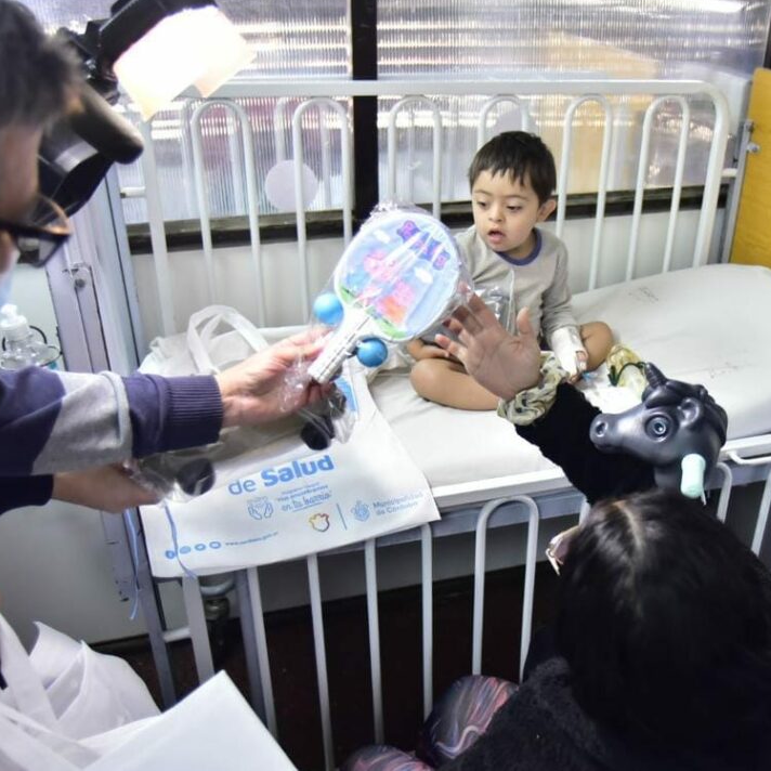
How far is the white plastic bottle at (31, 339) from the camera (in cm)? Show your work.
Edges: (11, 303), (11, 368)
Actual span ≈ 12.0 cm
Span in pixels = 368 − 303 = 65 px
Focal length ≈ 830 px
Depth = focal length × actual span ÷ span in pixels = 830 × 12.0 ÷ 65 = 153.2 cm
